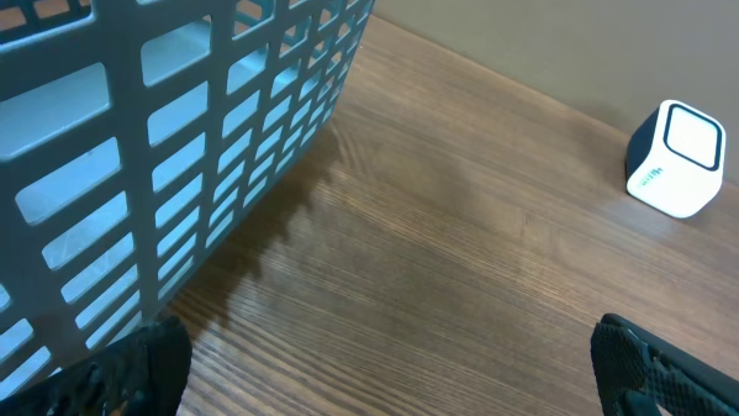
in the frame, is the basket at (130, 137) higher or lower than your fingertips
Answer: higher
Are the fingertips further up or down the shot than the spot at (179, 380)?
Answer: up
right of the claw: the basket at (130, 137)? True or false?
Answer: false
